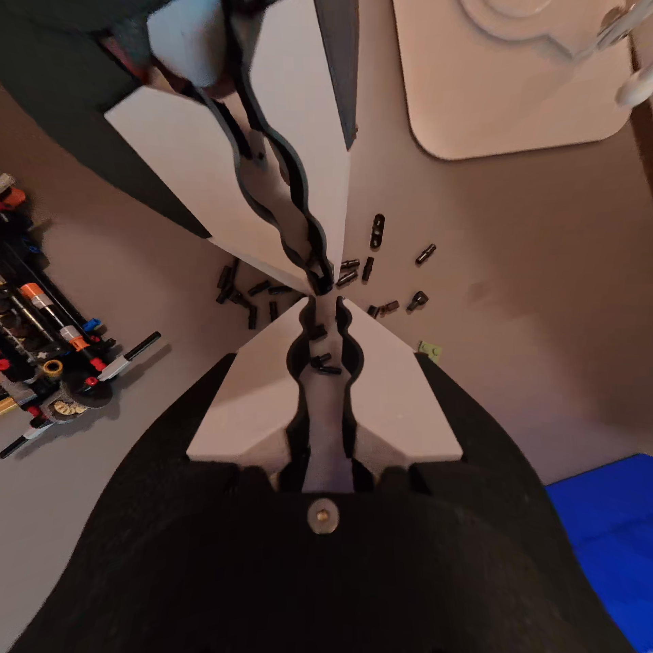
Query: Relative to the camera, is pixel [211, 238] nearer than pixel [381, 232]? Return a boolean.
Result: True
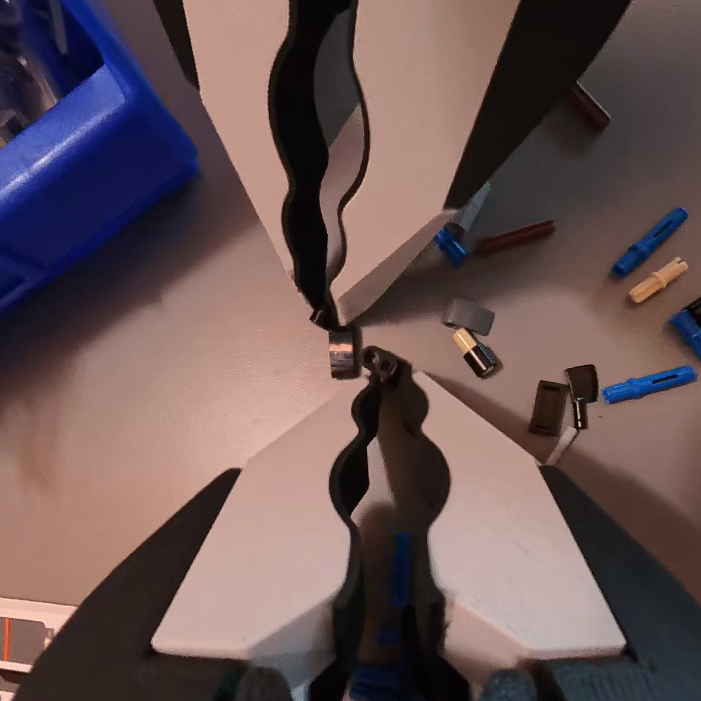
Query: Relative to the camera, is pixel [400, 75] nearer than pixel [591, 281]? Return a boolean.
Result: True
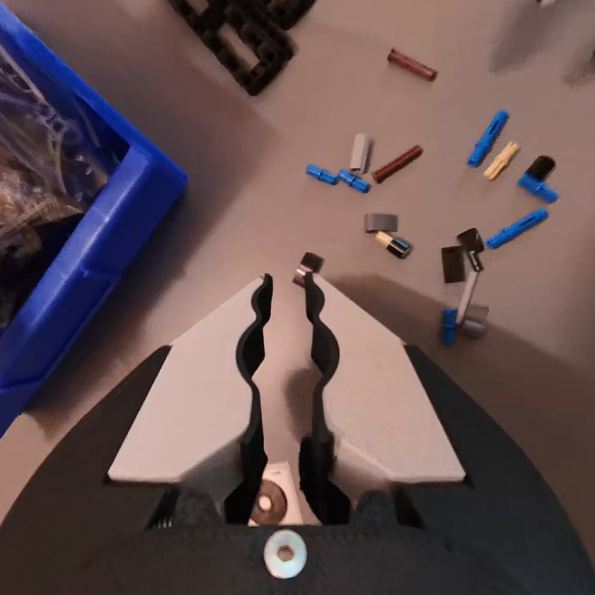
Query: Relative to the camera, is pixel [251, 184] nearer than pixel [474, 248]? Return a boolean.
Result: False
